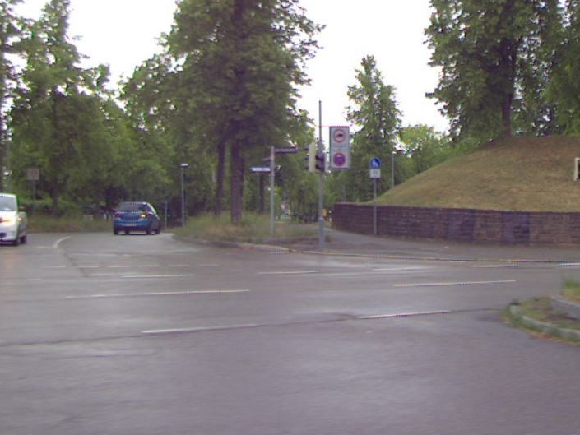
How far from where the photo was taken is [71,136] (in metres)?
47.3

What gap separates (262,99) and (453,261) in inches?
392

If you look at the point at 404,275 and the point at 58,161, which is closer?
the point at 404,275

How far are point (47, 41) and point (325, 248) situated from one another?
29.5 m

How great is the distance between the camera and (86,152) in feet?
154

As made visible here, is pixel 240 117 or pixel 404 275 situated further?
pixel 240 117

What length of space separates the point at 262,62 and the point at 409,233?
796cm

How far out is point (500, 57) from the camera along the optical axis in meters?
39.3

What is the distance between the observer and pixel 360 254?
849 inches

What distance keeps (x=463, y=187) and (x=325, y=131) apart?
933 centimetres

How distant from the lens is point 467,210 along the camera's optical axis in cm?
2814

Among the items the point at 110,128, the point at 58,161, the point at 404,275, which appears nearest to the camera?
the point at 404,275

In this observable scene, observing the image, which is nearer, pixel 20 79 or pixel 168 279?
pixel 168 279

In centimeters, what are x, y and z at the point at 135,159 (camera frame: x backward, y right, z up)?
(-5571, -1053, 383)

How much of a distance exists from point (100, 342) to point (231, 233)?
19.3 metres

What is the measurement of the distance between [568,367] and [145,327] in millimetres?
4333

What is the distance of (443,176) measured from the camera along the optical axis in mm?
33313

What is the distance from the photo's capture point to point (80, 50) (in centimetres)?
4667

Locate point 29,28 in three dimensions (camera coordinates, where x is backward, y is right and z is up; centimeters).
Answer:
(-3999, -1276, 893)

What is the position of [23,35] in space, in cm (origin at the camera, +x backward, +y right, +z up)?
(-3994, -1305, 857)

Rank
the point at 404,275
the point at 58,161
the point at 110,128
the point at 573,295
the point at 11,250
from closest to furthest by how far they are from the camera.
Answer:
the point at 573,295
the point at 404,275
the point at 11,250
the point at 58,161
the point at 110,128

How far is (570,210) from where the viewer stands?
27.7 m

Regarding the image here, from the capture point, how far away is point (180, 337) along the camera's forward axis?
27.0 feet
